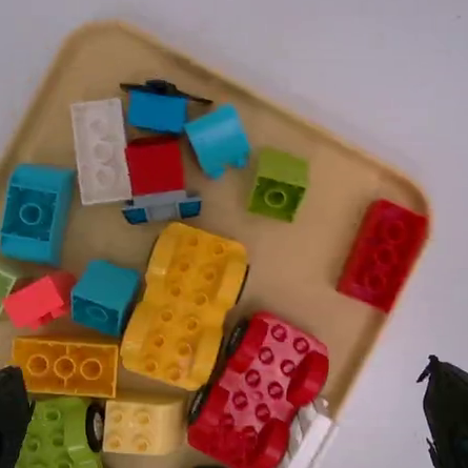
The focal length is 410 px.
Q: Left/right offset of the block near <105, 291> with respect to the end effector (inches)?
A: 2.8 in to the left
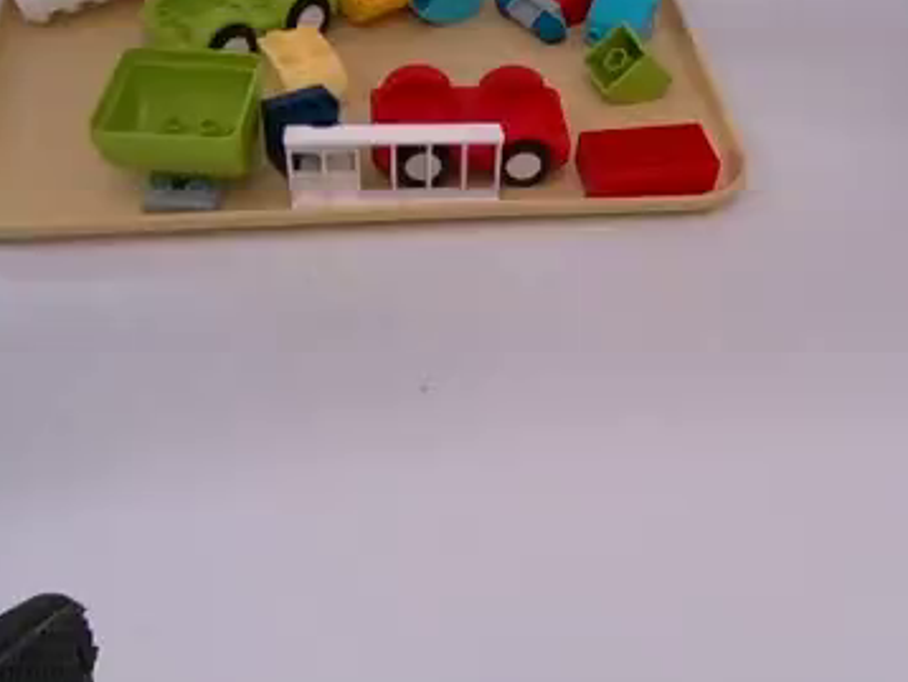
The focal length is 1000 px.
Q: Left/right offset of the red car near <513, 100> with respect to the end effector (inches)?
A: 1.1 in to the left
